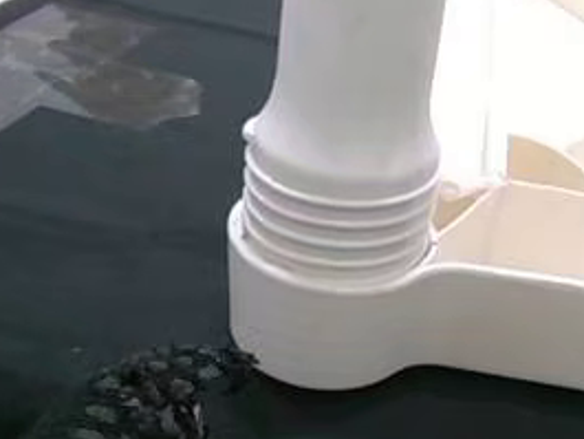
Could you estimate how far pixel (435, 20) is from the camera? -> I'd say 7.9 inches.
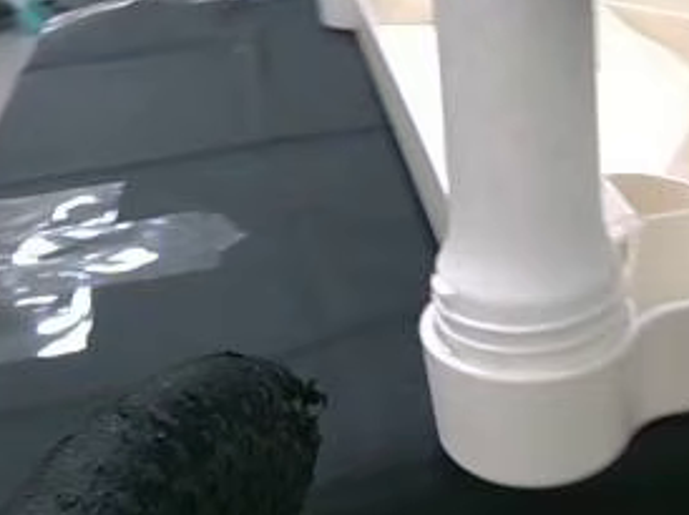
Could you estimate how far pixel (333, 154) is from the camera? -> I'd say 19.7 inches.
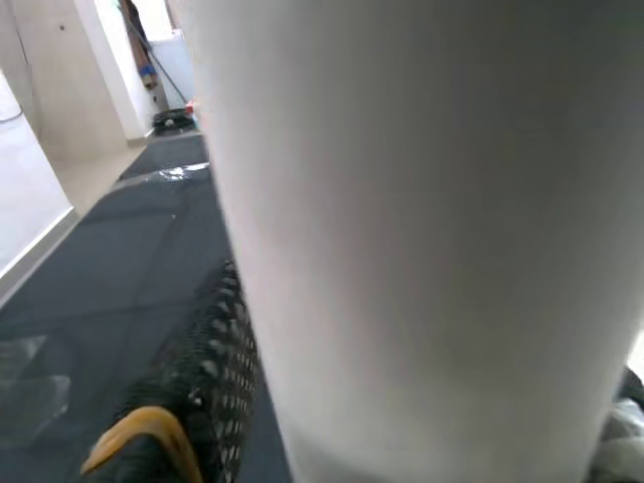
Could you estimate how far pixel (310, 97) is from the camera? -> I'd say 1.6 inches.
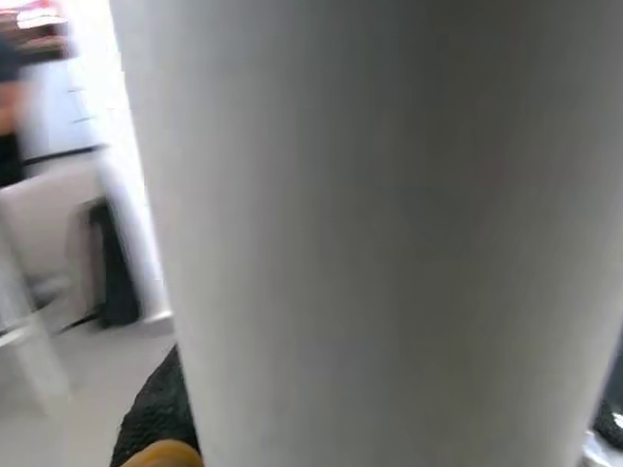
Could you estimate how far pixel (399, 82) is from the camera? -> I'd say 1.5 inches.
